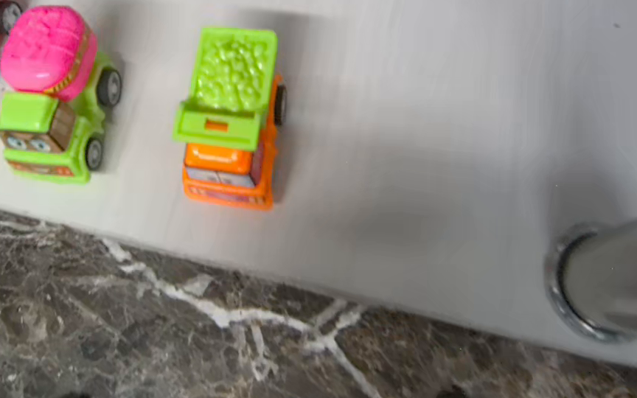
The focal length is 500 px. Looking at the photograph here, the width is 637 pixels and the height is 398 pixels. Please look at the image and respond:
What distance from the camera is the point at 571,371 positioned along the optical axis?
22.4 centimetres

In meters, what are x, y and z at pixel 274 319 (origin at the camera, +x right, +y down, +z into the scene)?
(-0.021, 0.048, 0.226)

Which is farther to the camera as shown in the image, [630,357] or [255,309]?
[255,309]

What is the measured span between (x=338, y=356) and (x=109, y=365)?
10.1cm

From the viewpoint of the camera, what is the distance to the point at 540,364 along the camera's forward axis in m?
0.224

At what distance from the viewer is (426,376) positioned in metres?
0.223

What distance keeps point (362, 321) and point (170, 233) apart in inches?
3.83

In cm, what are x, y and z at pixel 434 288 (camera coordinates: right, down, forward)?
(3.4, 2.5, 16.4)

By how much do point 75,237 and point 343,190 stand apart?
0.142 m

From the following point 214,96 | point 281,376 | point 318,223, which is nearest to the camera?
point 214,96

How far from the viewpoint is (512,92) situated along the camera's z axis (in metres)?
0.176

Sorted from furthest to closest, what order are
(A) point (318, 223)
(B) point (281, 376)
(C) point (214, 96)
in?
(B) point (281, 376) → (A) point (318, 223) → (C) point (214, 96)

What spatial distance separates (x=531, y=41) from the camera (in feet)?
0.591

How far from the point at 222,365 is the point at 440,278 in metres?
0.107

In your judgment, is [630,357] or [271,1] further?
[271,1]

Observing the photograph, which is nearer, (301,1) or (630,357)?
(630,357)

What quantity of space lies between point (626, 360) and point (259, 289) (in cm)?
13.2

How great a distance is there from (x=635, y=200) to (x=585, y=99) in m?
0.033

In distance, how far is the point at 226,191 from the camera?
0.156m

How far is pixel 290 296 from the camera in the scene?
0.746 feet

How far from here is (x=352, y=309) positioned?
8.93 inches

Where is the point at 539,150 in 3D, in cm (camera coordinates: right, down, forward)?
(7.1, -1.6, 17.3)

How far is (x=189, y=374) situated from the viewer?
22.1 centimetres
